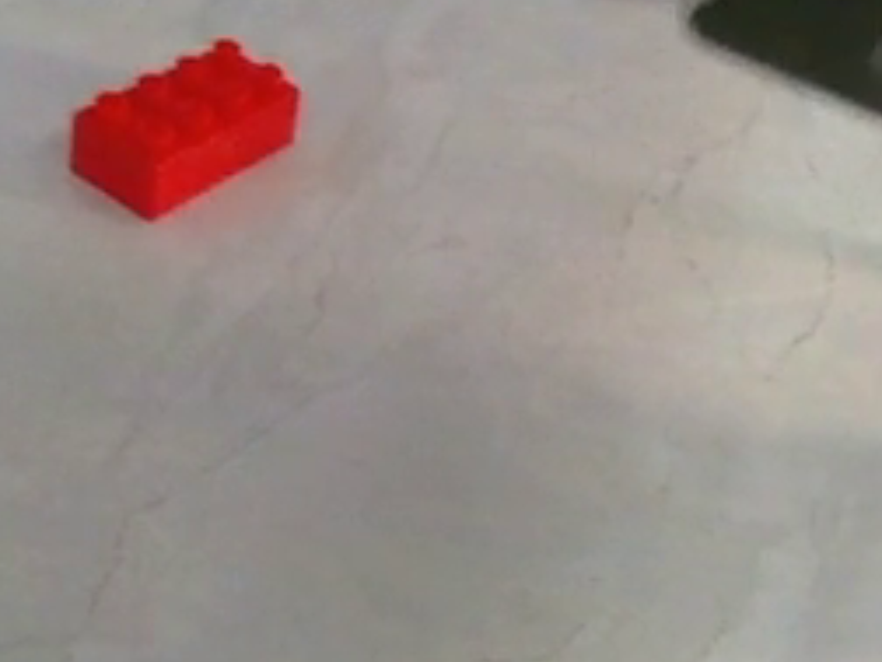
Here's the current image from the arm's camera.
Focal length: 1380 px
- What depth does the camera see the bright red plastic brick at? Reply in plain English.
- Approximately 38.0 cm.
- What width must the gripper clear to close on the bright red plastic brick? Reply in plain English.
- 3.5 cm or so.
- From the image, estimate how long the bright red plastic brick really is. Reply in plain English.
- 6.7 cm end to end.
